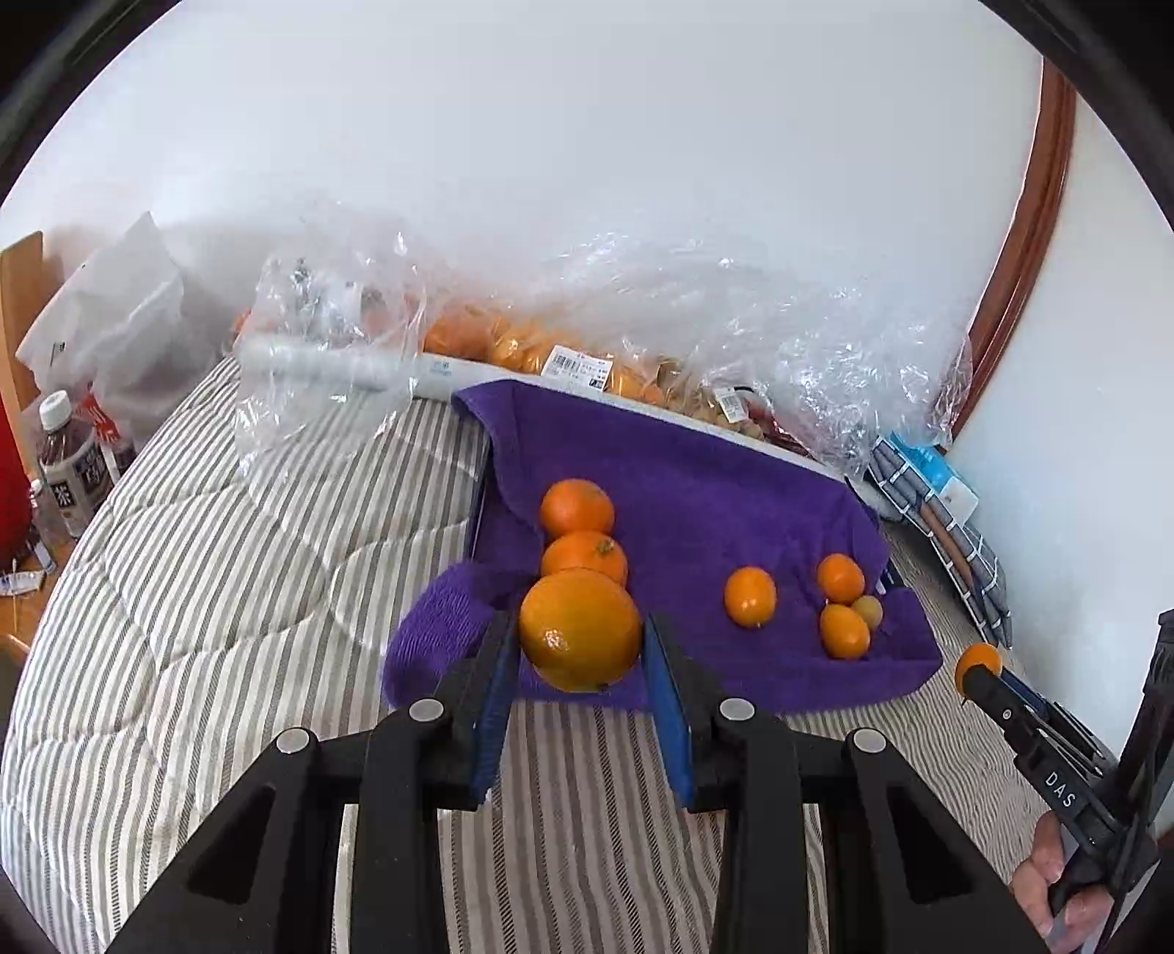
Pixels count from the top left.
What's the actual width across the large orange at pixel (577,617), in centimeters?
3.1 cm
Tell me how far into the scene the large orange at pixel (577,617) sits, measured from the camera. Use centimeters.
10.9 cm
farther from camera: the purple towel or the striped bedcover?
the purple towel
What is the direct line distance between the large orange at pixel (577,617) and the striped bedcover at pixel (213,614), in centimeters?
17.5 cm
